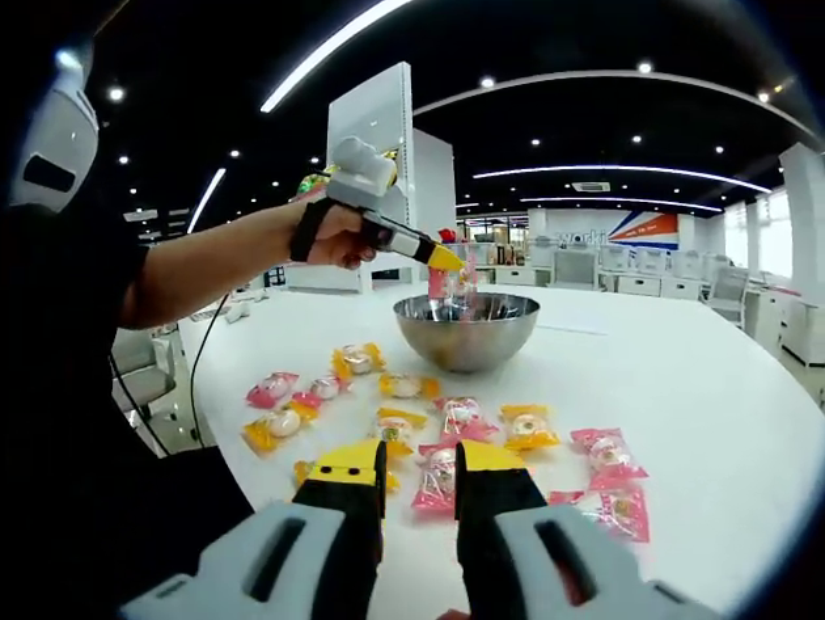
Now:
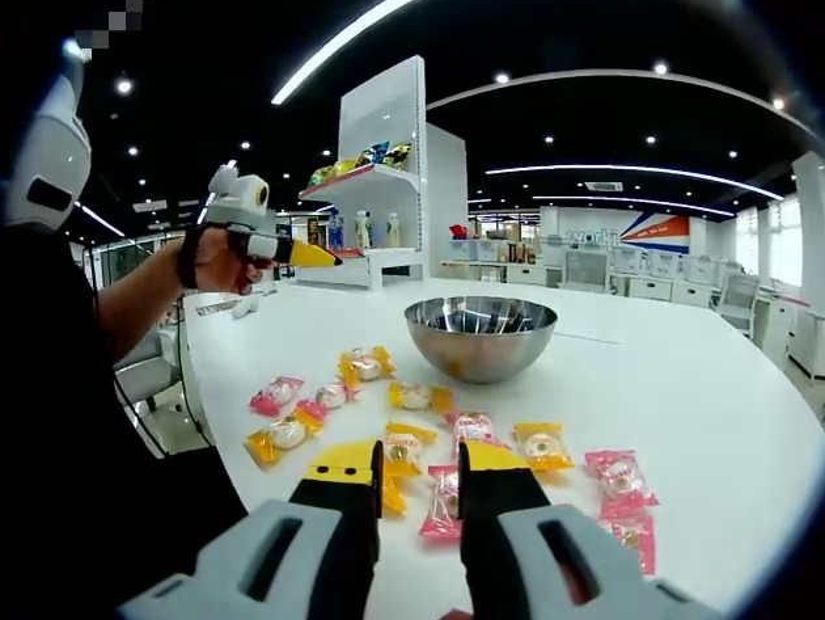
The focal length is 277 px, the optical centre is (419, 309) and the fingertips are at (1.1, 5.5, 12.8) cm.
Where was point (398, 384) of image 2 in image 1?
[389, 375]
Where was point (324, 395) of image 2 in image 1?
[318, 386]
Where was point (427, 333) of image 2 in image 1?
[415, 325]
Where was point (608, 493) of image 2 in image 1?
[595, 467]
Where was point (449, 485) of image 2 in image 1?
[439, 461]
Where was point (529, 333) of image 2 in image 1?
[513, 320]
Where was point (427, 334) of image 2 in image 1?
[415, 326]
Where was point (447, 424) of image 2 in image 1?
[436, 408]
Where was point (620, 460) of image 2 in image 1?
[607, 436]
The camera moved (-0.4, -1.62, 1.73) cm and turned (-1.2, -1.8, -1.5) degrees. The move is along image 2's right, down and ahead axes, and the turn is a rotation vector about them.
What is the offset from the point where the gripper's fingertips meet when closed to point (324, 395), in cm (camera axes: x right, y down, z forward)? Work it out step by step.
Same point in image 1: (318, 386)
Lens distortion: small
Without the rotation = (318, 386) rotated by (1.2, 1.8, 1.5) degrees = (326, 376)
Shift in y = 376 - 395 = -19 px
Pixels from centre = 376 - 309 = 67 px
Depth = (focal length · move down - pixels from centre · move ahead) / shift = (277 · (-1.62) - 67 · 1.73) / (-19) = (-448.74 - 115.91) / (-19) = -564.65 / (-19) = 29.7 cm
Right of the camera ≈ -11.1 cm
Down from the camera ≈ 9.9 cm
From the fingertips = (right, down, depth) - fingertips = (-11.1, 9.9, 29.7) - (1.1, 5.5, 12.8) = (-12.2, 4.4, 16.9) cm
Between the fingers? no
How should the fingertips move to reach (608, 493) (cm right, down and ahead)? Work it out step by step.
Same point in image 1: (595, 467)
Lens distortion: too large to triangulate
Estimated depth ≈ 13.4 cm
Right of the camera ≈ 14.0 cm
Down from the camera ≈ 13.6 cm
From the fingertips = (right, down, depth) - fingertips = (14.0, 13.6, 13.4) - (1.1, 5.5, 12.8) = (12.9, 8.1, 0.6) cm
Between the fingers? no
